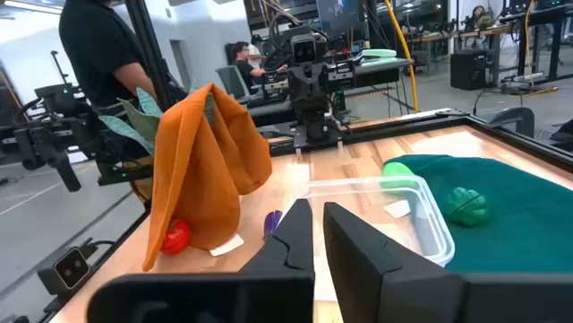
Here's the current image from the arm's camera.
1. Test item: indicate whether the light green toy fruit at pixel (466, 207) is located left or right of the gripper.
right
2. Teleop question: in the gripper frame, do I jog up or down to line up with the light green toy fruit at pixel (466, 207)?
down
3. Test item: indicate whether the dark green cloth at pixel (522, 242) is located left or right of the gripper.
right
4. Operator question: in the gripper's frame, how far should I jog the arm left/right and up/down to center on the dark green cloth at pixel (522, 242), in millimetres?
right 250 / down 136
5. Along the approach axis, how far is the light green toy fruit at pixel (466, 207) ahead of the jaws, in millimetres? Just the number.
217
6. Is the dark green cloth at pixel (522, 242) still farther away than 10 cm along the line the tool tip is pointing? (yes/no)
Yes
